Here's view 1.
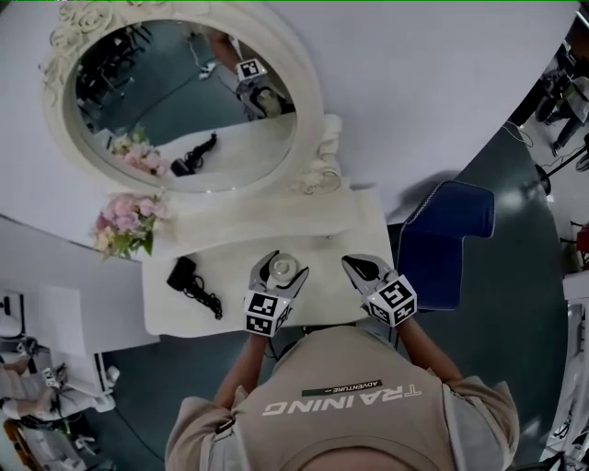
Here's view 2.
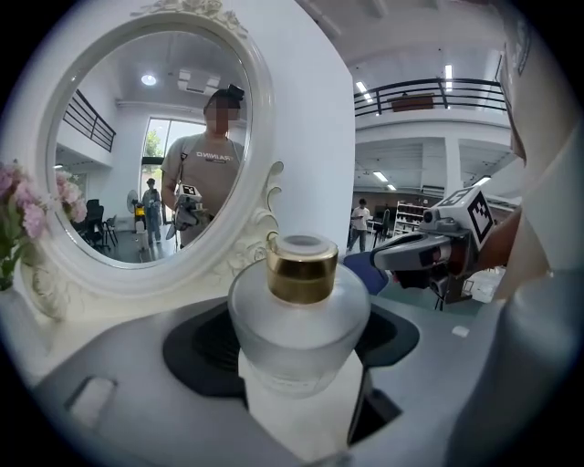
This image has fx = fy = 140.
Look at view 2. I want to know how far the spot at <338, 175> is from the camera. about 23.1 in
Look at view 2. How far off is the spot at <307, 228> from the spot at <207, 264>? about 13.9 in
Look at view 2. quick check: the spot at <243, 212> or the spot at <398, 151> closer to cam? the spot at <243, 212>
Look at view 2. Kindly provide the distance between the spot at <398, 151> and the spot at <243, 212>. about 127.8 in
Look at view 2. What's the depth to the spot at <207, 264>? about 9.2 in
